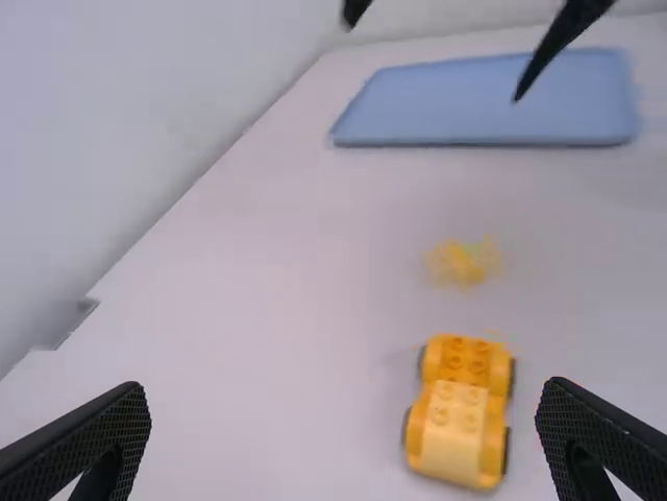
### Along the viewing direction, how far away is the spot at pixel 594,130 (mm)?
461 mm

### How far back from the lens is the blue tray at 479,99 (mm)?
587 mm

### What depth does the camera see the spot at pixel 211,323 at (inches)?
15.1 in

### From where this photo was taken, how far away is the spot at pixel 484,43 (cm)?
75.9 cm

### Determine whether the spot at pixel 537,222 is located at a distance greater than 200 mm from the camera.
Yes

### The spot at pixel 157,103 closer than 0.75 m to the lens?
Yes

